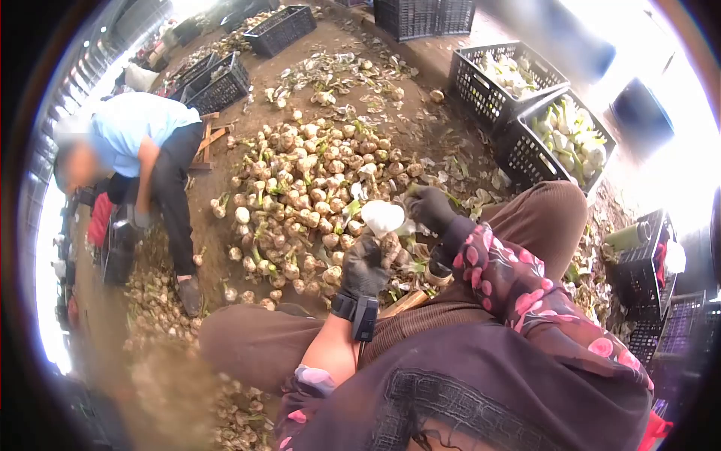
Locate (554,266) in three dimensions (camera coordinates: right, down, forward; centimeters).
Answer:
(33.9, 6.5, 34.4)

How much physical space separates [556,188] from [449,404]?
41.4 cm

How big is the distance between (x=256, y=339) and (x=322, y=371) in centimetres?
12.7

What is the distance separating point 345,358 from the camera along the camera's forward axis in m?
0.318

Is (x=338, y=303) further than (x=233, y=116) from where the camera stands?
No

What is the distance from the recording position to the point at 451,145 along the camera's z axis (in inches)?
32.11

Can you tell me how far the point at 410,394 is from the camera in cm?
18.4

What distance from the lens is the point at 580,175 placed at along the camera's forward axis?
1.804ft

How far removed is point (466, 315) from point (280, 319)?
31.6cm

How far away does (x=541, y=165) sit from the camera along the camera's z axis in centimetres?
51.9

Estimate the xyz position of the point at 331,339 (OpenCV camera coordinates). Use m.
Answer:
(-0.071, 0.166, 0.328)

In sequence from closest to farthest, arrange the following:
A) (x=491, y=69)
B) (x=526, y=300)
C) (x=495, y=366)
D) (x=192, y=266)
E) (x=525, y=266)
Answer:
(x=495, y=366)
(x=526, y=300)
(x=525, y=266)
(x=491, y=69)
(x=192, y=266)

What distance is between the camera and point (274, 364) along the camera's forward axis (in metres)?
0.313

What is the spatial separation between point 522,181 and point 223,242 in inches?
46.19

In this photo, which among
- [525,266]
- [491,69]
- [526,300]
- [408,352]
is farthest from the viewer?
[491,69]

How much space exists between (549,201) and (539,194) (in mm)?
28

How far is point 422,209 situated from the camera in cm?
43.8

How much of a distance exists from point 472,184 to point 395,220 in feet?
1.812

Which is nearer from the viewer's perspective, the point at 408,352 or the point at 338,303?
the point at 408,352

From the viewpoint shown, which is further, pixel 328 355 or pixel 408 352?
pixel 328 355

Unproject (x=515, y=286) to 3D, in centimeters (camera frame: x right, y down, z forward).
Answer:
(21.0, 8.1, 29.9)

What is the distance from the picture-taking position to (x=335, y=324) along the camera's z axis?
34.1 centimetres

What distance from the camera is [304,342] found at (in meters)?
0.361
